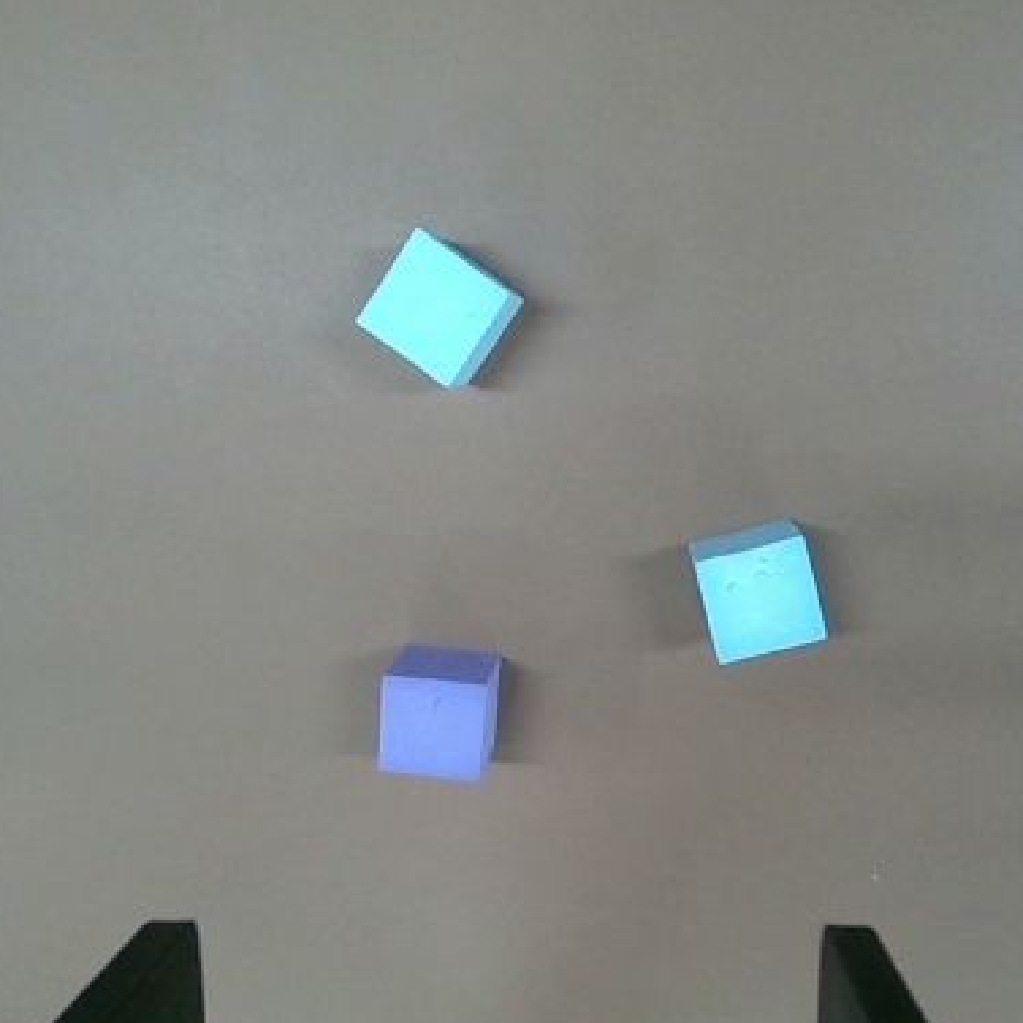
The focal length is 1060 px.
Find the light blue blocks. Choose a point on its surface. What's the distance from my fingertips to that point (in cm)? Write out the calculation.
Where the fingertips would meet: pixel (509, 987), depth ≈ 16.4 cm
Light blue blocks: pixel (761, 590), depth ≈ 57.0 cm
Forward = object depth − fingertip depth = 57.0 − 16.4 = 40.6 cm
Right of the fingertips ≈ 11.1 cm
Down from the fingertips ≈ -6.2 cm
Total distance = √(forward² + right² + down²) = √(40.6² + 11.1² + (-6.2)²) = 42.5 cm
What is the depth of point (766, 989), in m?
0.69
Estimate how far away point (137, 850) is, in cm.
69.8
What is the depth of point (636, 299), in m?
0.60
